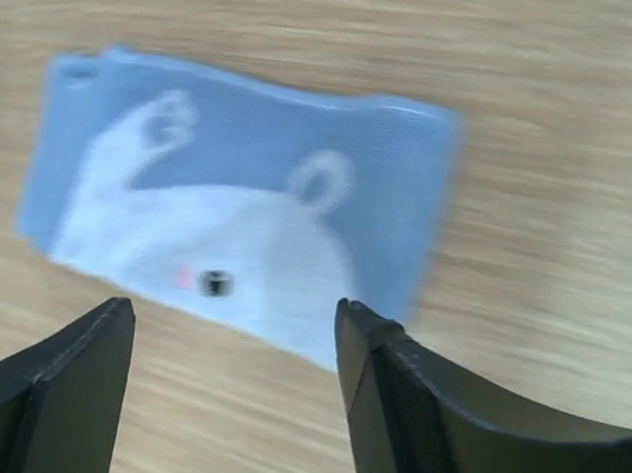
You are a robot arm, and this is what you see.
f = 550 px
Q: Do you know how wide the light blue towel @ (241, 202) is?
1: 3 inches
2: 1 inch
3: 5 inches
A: 3: 5 inches
